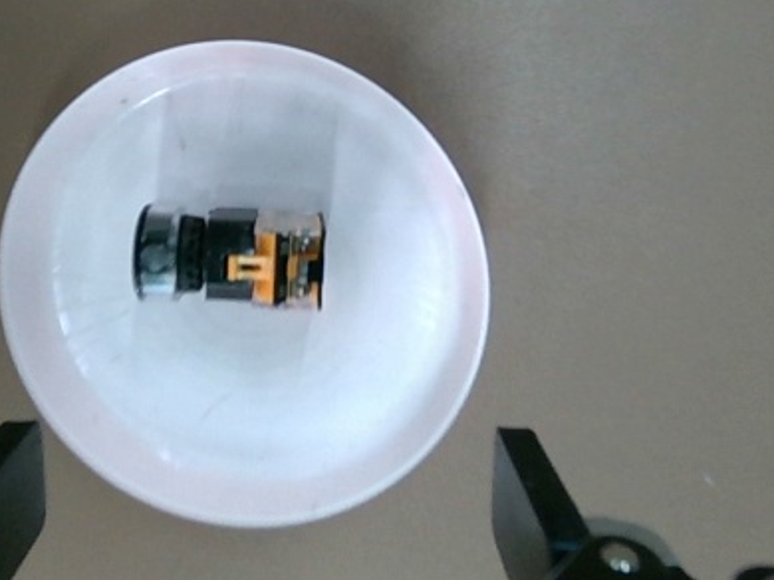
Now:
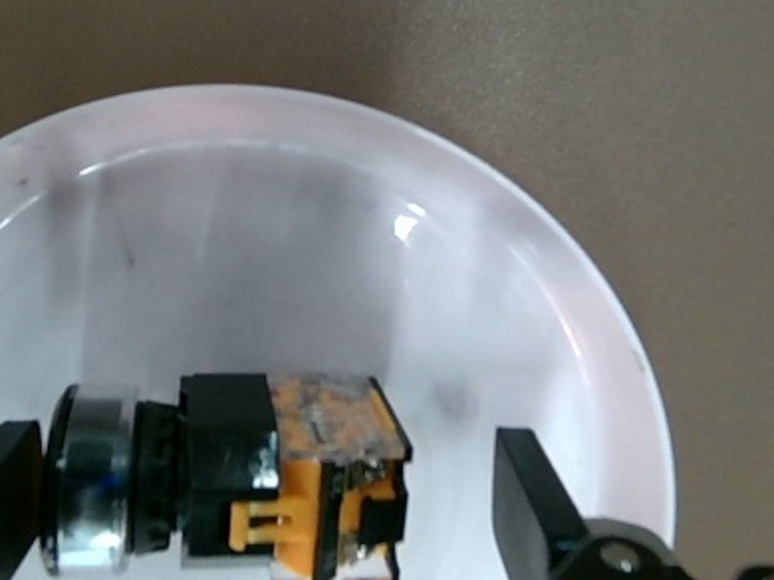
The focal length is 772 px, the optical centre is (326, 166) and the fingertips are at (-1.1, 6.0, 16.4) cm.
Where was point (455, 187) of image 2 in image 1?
[364, 101]
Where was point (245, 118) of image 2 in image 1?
[245, 61]
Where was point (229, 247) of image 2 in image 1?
[237, 136]
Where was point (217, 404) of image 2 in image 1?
[225, 217]
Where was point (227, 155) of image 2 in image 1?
[235, 84]
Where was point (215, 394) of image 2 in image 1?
[226, 214]
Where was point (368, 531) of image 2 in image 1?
[303, 277]
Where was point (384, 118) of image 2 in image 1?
[324, 61]
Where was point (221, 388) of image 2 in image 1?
[231, 212]
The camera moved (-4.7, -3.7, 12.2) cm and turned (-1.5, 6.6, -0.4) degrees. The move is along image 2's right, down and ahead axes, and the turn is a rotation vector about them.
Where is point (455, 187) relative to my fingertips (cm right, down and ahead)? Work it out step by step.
Same point in image 1: (364, 101)
Lens distortion: small
With the camera's turn undone = (364, 101) rotated by (1.5, -6.6, 0.4) degrees = (275, 80)
Disparity in x = 275 − 455 = -180 px
Pixels from centre = 275 − 326 = -51 px
Depth = (focal length × move right − pixels from centre × move ahead) ÷ disparity = (772 × (-4.7) − (-51) × 12.2) ÷ (-180) = (-3628.4 − (-622.2)) ÷ (-180) = -3006.2 ÷ (-180) = 16.7 cm
Right of the camera = (x − centre x) × depth ÷ focal length = (455 − 326) × 16.7 ÷ 772 = 2.8 cm
Down from the camera = (y − centre y) × depth ÷ focal length = (187 − 166) × 16.7 ÷ 772 = 0.5 cm
Offset = (right, down, depth) − fingertips = (2.8, 0.5, 16.7) − (-1.1, 6.0, 16.4) = (3.9, -5.5, 0.3) cm
Between the fingers? no
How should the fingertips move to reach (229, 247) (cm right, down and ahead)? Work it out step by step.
Same point in image 1: (237, 136)
Lens distortion: small
With the camera's turn undone = (237, 136) rotated by (1.5, -6.6, 0.4) degrees = (145, 114)
Disparity in y = 114 − 247 = -133 px
Pixels from centre = 114 − 166 = -52 px
Depth = (focal length × move down − pixels from centre × move ahead) ÷ disparity = (772 × (-3.7) − (-52) × 12.2) ÷ (-133) = (-2856.4 − (-634.4)) ÷ (-133) = -2222 ÷ (-133) = 16.7 cm
Right of the camera = (x − centre x) × depth ÷ focal length = (229 − 326) × 16.7 ÷ 772 = -2.1 cm
Down from the camera = (y − centre y) × depth ÷ focal length = (247 − 166) × 16.7 ÷ 772 = 1.8 cm
Offset = (right, down, depth) − fingertips = (-2.1, 1.8, 16.7) − (-1.1, 6.0, 16.4) = (-1.0, -4.2, 0.3) cm
Between the fingers? no
